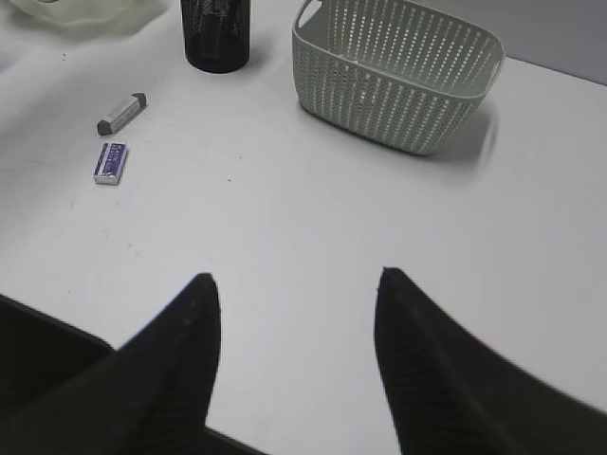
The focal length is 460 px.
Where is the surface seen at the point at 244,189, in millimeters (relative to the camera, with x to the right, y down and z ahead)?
(-59, -20, 445)

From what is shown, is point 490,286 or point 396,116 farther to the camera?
point 396,116

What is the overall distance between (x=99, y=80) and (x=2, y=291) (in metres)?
0.264

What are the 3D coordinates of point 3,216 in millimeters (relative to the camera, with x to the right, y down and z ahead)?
(-257, 5, 399)

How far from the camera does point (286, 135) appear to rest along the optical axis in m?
0.499

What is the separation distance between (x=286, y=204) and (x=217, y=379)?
0.562ft

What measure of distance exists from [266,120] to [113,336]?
0.271m

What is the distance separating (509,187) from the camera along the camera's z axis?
1.590 ft

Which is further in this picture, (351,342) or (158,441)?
(351,342)

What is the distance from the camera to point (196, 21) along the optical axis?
1.685ft

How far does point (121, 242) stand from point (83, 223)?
40 mm

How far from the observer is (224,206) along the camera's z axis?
42.9cm

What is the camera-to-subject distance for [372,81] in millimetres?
440

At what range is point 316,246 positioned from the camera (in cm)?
41.2

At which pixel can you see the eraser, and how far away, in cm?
[110,162], 43.6 cm

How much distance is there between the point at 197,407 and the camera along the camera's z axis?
9.8cm

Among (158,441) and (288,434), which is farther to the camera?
(288,434)

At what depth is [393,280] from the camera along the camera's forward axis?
111 mm
